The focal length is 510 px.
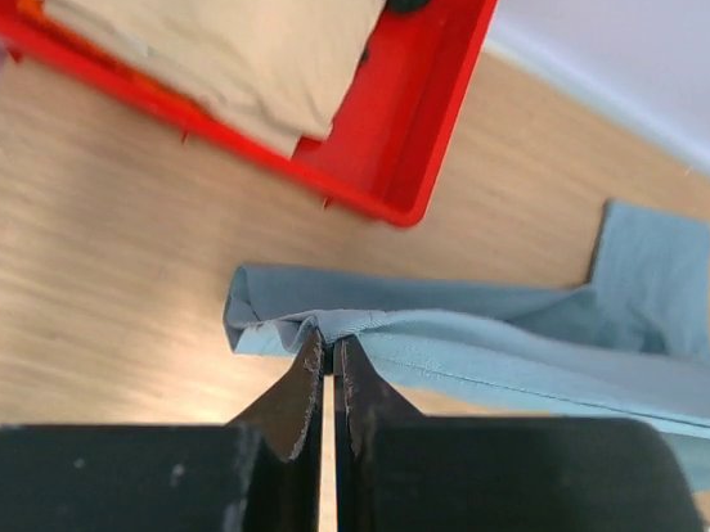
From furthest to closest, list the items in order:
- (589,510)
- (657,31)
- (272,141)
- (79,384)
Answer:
(657,31)
(272,141)
(79,384)
(589,510)

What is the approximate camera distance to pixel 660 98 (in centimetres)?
64.2

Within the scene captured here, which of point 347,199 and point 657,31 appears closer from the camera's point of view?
point 347,199

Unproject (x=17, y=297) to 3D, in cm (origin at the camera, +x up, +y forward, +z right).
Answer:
(-2.6, 40.7, -27.9)

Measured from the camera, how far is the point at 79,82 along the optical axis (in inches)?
17.32

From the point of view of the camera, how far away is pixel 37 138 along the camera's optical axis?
0.424m

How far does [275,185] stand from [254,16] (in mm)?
151

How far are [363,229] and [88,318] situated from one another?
0.879 ft

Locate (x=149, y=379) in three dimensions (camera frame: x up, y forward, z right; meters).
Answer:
(-0.100, 0.435, -0.180)

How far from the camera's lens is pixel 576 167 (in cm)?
62.6

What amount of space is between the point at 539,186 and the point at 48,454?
62.8cm

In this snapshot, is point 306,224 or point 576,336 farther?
point 576,336

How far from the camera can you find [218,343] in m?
0.458

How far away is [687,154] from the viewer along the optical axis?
699mm

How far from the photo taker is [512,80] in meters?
0.605

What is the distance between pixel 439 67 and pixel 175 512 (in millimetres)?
571

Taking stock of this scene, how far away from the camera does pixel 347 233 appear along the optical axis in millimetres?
513
